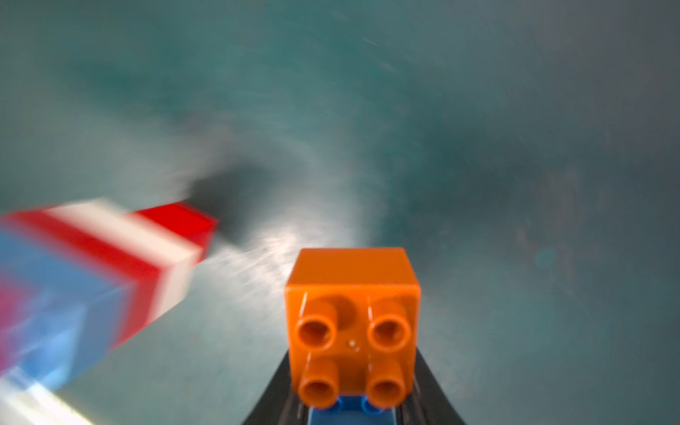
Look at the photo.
* **pixel (x=298, y=284) distance from pixel (x=224, y=74) (millimeters):** 161
* **pixel (x=224, y=74) z-depth (millimeters):** 161
* **distance from camera to pixel (x=422, y=372) (millimeters):** 63
* **depth of pixel (x=545, y=29) (millimeters):** 142
* **farther target (pixel (x=456, y=378), pixel (x=298, y=284)):** pixel (x=456, y=378)
* **camera depth of pixel (x=469, y=329) (millimeters):** 173
